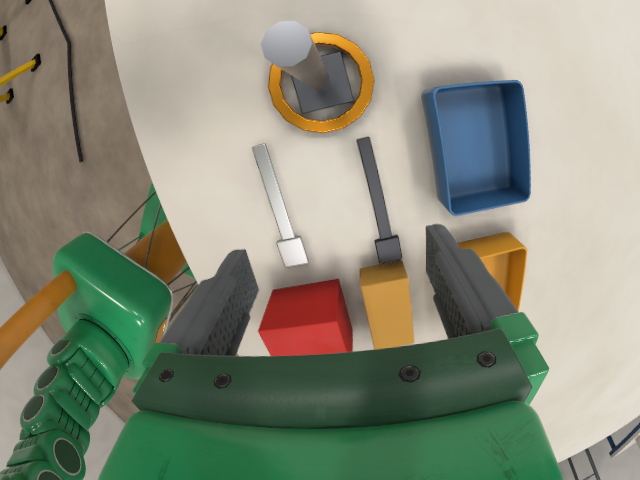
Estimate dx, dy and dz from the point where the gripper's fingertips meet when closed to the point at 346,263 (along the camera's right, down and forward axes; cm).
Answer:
(2.7, 2.1, 23.5)

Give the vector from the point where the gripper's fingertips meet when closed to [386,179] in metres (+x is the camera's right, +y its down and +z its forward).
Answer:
(0.070, -0.083, 0.180)

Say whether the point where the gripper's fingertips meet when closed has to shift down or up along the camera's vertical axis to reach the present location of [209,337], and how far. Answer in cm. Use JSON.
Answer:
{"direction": "down", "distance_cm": 2.7}

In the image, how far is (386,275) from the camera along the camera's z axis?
356mm

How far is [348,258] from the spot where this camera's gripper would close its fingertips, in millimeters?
234

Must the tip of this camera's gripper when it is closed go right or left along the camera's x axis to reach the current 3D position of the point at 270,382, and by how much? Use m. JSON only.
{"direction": "left", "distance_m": 0.020}

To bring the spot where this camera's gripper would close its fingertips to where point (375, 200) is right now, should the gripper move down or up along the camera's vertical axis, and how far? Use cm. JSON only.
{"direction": "up", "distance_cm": 5.8}

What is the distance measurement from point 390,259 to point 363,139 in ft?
0.515

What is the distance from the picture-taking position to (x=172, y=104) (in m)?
0.307

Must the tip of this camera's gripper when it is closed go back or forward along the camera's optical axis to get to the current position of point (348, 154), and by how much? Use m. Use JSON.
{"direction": "forward", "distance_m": 0.171}

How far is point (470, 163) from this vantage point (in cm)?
31.1

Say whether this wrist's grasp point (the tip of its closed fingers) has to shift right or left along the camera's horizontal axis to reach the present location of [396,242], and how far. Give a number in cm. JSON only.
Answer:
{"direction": "right", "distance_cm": 8.8}

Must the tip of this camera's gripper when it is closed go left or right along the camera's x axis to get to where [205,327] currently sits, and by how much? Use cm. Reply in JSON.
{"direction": "left", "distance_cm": 5.2}

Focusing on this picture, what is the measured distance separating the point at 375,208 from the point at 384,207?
0.011m

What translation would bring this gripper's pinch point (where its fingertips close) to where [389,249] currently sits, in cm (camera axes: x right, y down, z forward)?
(8.0, 0.1, 21.1)

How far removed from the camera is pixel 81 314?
0.477 m

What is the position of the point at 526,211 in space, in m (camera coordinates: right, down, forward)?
(0.288, -0.040, 0.331)

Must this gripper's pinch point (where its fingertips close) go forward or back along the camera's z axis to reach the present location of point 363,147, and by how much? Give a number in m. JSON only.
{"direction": "forward", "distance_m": 0.162}

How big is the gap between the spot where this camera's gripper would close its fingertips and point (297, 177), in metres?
0.210
